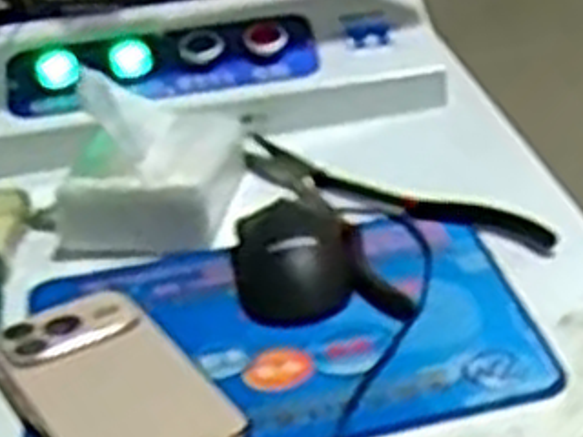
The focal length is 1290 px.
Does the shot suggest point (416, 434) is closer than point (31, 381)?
Yes

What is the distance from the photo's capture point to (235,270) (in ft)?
2.399

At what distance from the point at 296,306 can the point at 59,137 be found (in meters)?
0.246

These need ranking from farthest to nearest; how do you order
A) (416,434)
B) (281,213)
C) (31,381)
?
(281,213), (31,381), (416,434)

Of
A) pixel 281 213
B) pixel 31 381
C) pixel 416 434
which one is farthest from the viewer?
pixel 281 213

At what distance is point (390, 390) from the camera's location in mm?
626

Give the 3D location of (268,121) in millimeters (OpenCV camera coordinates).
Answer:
(-15, -67, 894)

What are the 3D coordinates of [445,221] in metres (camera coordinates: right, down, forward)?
(0.092, 0.002, 0.772)

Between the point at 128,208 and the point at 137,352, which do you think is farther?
the point at 128,208

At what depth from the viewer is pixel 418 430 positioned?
0.603 metres

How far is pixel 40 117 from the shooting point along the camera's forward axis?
2.976 feet

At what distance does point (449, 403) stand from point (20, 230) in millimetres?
310

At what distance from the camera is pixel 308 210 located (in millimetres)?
752

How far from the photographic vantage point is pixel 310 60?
36.10 inches

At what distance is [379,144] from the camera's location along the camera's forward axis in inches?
35.95

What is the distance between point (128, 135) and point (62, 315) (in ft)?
0.383

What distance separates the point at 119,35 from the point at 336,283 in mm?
305

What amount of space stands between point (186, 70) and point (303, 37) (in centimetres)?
8.5

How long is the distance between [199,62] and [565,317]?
1.198 feet

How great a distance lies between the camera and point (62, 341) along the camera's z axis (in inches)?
26.93

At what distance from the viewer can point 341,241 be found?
72.5 centimetres

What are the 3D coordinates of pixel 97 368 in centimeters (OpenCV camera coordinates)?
(-9.3, 7.2, 65.6)

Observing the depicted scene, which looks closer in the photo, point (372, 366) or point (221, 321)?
point (372, 366)
